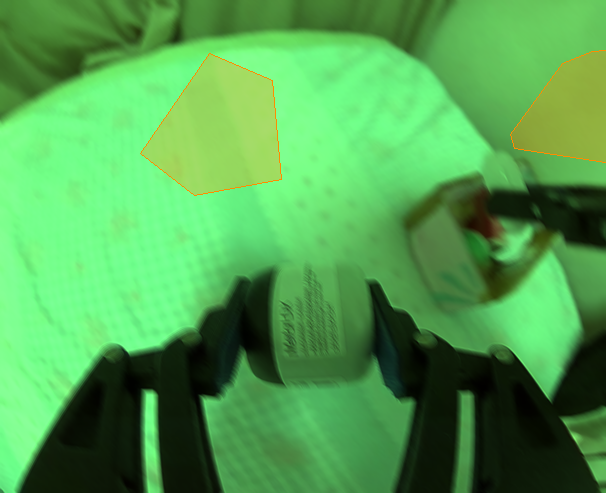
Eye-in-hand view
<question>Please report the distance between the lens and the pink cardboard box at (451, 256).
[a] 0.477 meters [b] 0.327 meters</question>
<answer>b</answer>
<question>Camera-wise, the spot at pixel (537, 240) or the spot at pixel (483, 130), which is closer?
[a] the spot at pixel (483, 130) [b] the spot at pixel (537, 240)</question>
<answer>b</answer>
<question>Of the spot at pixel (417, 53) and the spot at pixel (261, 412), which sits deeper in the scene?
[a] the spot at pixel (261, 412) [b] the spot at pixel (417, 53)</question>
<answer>b</answer>
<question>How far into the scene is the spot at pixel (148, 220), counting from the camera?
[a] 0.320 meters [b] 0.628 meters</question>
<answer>a</answer>
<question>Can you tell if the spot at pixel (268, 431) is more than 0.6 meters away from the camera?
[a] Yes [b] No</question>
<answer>b</answer>
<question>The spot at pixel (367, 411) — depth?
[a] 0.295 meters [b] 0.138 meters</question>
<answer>a</answer>
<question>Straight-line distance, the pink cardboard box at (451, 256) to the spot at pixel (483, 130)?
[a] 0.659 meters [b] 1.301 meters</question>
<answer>a</answer>
